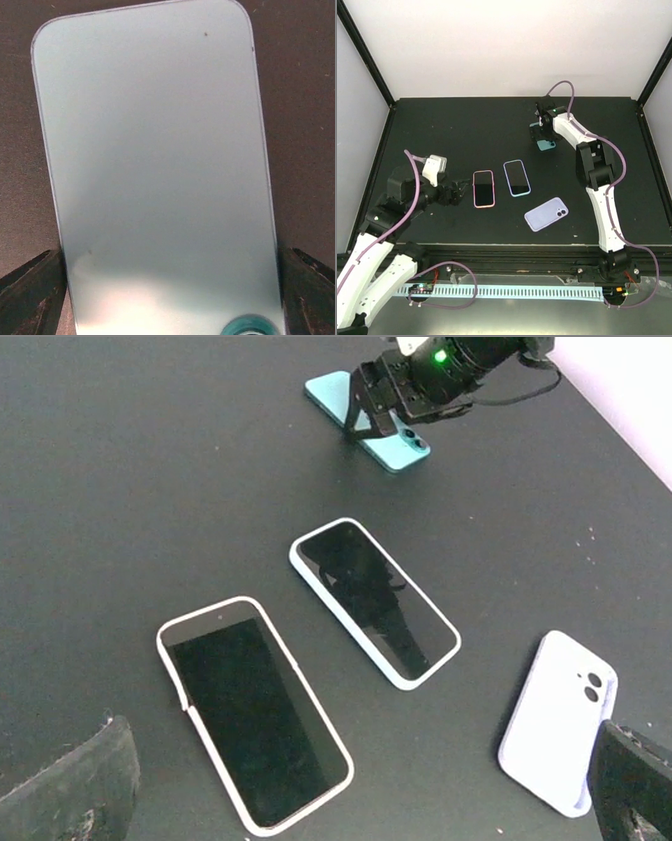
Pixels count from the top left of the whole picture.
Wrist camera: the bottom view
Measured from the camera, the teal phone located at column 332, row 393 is 537mm away.
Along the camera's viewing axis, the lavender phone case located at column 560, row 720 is 398mm out.
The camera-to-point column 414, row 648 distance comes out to 385mm.
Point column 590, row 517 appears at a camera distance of 573mm.
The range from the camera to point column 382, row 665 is 371mm.
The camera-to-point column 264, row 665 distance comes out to 340mm.
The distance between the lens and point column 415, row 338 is 437mm.
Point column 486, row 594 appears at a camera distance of 454mm.
